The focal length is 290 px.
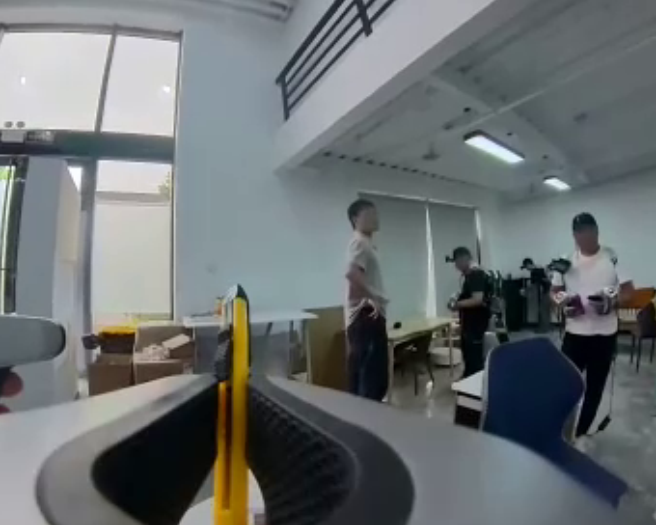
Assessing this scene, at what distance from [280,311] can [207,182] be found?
1.578 metres

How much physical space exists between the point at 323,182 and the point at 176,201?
1807 mm

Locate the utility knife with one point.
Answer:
(232, 442)

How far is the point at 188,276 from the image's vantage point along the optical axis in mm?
2667

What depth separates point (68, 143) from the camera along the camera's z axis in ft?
7.049

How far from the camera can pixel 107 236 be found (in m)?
2.460

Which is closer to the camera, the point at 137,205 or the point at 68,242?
the point at 68,242

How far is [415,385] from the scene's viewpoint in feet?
11.002

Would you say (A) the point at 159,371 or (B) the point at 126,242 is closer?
(A) the point at 159,371

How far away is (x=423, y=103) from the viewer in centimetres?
251.4

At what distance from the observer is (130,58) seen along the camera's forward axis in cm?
254.3

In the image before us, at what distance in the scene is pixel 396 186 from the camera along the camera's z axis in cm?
431.5

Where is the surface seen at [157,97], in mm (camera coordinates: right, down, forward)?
(-1945, -2005, 2742)

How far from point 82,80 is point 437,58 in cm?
369.3

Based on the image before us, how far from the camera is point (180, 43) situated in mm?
2816

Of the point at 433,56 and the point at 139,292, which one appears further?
the point at 139,292

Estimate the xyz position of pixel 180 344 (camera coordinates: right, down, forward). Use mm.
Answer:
(-1104, 665, 2025)

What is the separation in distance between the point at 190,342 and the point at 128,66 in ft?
11.096
